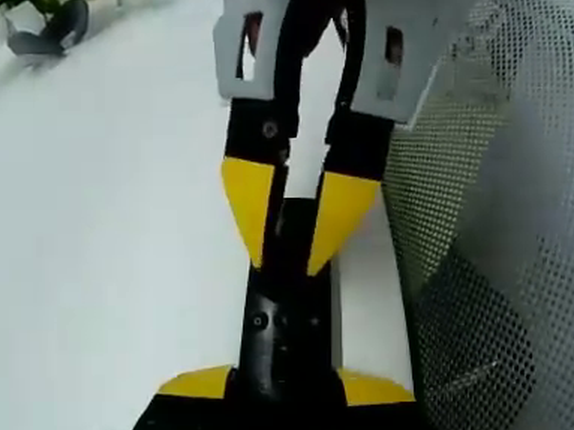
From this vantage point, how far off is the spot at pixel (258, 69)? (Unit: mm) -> 112 mm.
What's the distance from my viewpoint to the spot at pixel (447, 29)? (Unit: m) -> 0.090 m.
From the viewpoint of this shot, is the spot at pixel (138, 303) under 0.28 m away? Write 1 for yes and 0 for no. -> 1
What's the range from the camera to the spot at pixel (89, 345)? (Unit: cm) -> 13.8 cm.
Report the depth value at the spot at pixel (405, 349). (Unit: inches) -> 5.5 in.
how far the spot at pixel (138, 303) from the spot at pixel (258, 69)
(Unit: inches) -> 5.2 in.
